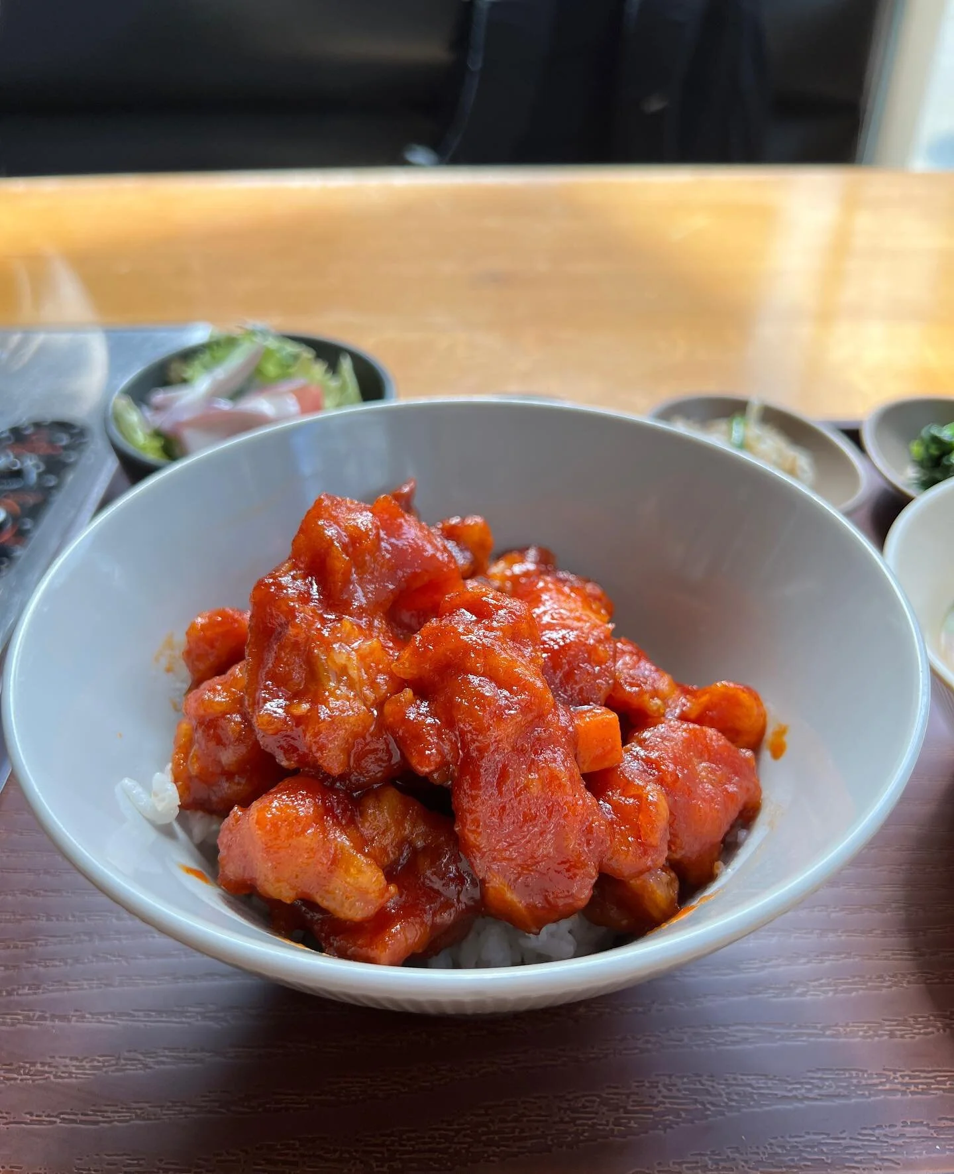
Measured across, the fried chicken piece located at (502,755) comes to 0.034m.
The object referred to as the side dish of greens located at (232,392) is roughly 0.086m long.
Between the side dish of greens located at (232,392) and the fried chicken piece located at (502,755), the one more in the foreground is the fried chicken piece.
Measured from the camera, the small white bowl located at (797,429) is 0.447m away.
